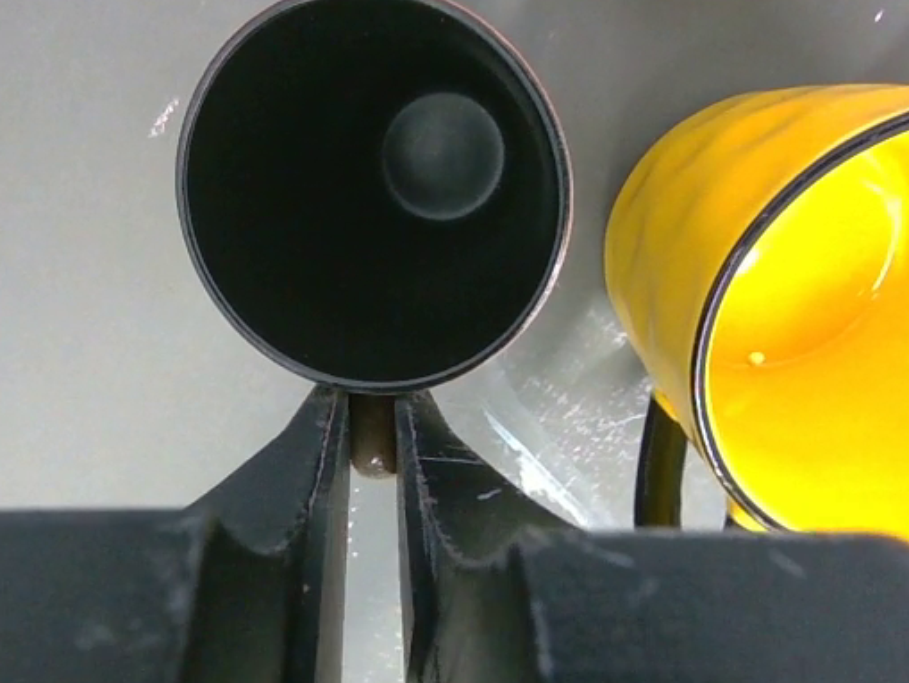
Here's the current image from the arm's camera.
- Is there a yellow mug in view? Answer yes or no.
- Yes.
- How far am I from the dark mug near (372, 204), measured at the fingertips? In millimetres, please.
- 54 mm.
